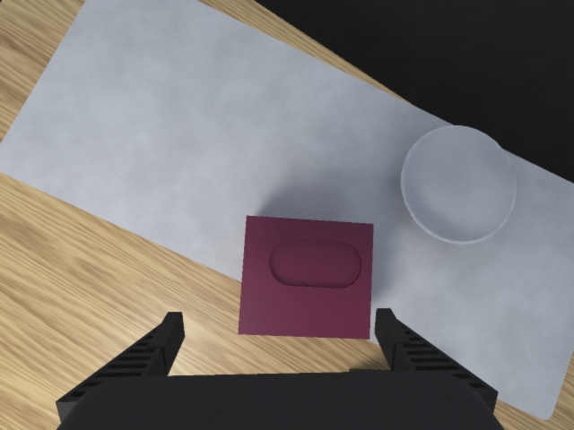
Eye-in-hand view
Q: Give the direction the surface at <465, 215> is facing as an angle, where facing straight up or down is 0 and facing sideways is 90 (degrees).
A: roughly 30 degrees
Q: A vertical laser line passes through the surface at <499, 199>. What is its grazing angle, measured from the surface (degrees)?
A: roughly 34 degrees
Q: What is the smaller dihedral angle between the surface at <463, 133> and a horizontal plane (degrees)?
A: roughly 64 degrees
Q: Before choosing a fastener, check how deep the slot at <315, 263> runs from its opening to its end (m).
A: roughly 0.004 metres
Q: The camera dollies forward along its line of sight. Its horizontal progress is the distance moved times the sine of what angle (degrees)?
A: roughly 7 degrees
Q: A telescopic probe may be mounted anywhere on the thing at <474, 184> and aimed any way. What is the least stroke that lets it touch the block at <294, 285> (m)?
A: roughly 0.053 metres
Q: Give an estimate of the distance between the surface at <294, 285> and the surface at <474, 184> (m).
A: roughly 0.248 metres
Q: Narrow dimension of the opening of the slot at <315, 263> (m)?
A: roughly 0.040 metres
